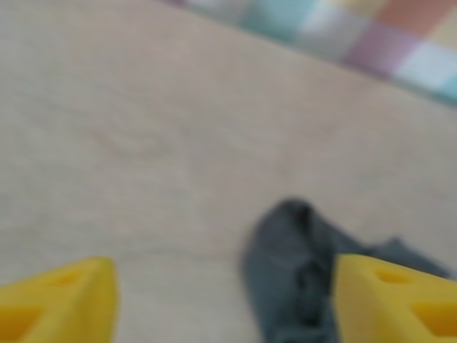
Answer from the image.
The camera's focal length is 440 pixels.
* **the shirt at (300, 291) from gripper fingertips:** 36.5 centimetres
